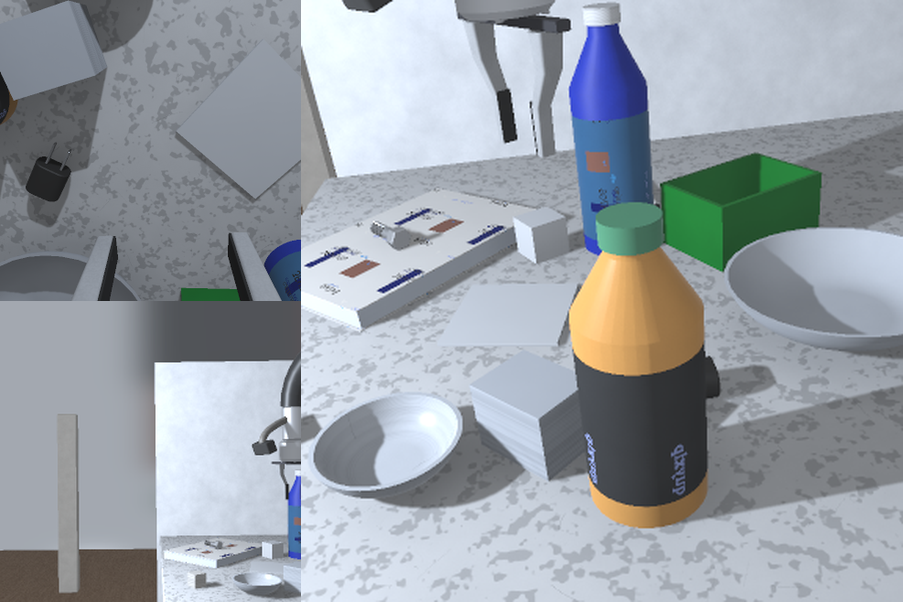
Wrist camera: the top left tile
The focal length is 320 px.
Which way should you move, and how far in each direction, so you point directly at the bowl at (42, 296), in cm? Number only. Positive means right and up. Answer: -12.4, -18.1
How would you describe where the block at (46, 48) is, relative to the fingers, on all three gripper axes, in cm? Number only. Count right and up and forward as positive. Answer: -7.5, 6.0, 10.8
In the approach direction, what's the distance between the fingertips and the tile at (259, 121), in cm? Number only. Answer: 14.8
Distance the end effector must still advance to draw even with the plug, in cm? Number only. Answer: 13.3
